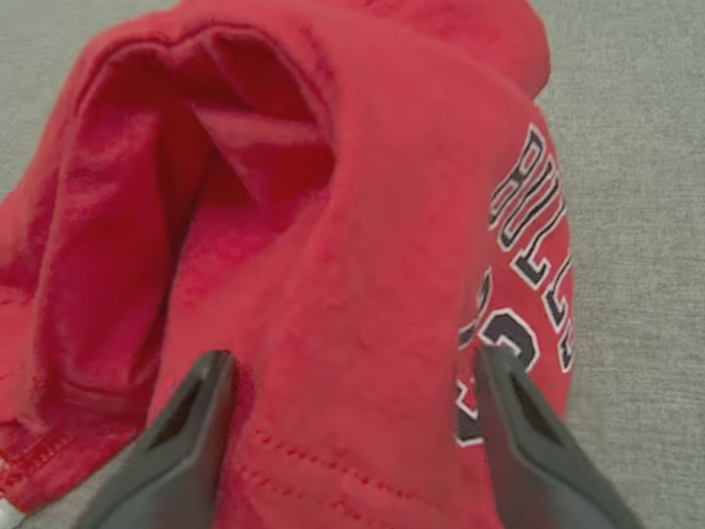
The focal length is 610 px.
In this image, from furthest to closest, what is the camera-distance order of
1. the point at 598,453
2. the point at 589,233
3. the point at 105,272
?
the point at 589,233 → the point at 598,453 → the point at 105,272

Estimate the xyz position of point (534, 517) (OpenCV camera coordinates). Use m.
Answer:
(0.024, 0.034, 0.079)

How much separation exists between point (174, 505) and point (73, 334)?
2.81 inches

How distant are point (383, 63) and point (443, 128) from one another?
15 millimetres

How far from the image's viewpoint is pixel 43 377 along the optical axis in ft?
0.453

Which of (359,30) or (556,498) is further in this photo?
(359,30)

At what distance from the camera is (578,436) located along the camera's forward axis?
15.6cm

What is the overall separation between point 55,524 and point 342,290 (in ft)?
0.426

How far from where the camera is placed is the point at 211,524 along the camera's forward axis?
8.8 cm

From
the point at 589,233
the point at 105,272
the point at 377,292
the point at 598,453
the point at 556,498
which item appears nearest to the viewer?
the point at 556,498

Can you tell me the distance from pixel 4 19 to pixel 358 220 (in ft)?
1.365

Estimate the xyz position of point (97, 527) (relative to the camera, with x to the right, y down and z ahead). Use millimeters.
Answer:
(-30, 31, 69)

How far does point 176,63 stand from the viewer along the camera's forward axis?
0.349 feet

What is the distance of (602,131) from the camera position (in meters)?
0.227

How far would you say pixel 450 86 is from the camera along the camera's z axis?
11.0 cm

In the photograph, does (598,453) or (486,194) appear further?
(598,453)

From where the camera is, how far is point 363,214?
95mm

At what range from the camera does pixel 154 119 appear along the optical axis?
0.381 feet

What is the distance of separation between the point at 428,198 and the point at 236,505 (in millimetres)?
58

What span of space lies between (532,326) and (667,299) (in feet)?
0.199

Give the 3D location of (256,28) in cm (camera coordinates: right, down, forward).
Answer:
(-1.5, -3.7, 9.8)

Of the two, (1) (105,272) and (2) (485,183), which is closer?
(2) (485,183)

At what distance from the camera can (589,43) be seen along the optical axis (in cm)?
26.7
